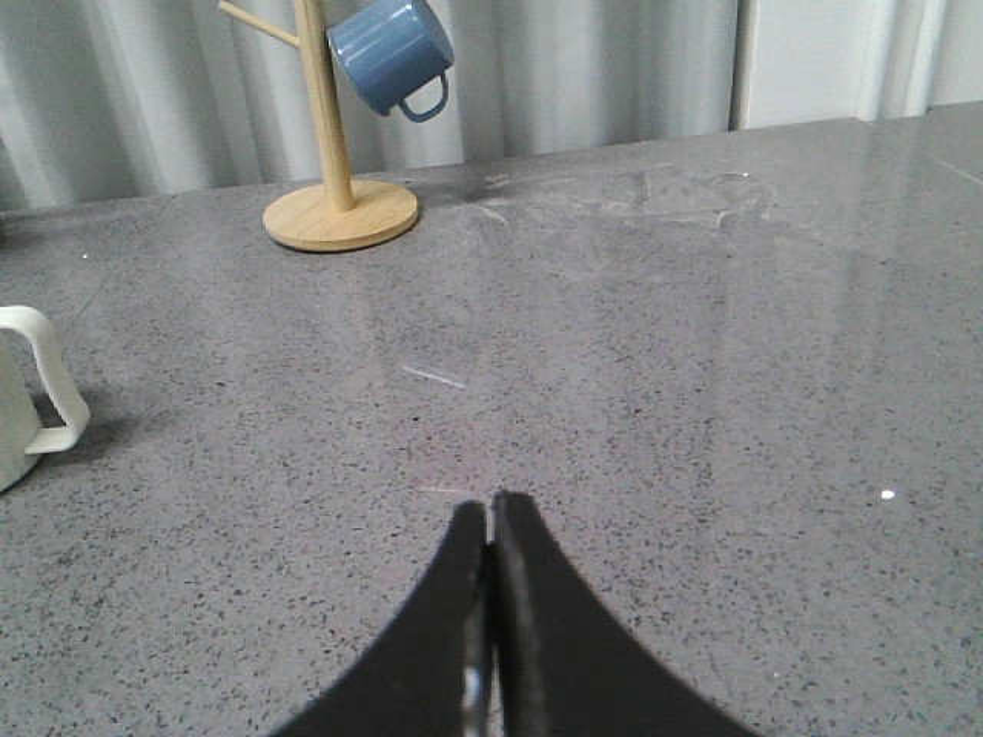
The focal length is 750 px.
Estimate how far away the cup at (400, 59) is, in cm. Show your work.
True size ≈ 7.7 cm
Endpoints: (354, 88), (444, 34)
Apparent size = √((444 − 354)² + (88 − 34)²) = 105 px
Distance = focal length × true size ÷ apparent size = 750 × 7.7 ÷ 105 = 55.0 cm
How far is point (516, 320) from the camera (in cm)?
47.4
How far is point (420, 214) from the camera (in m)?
0.642
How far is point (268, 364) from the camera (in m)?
0.453
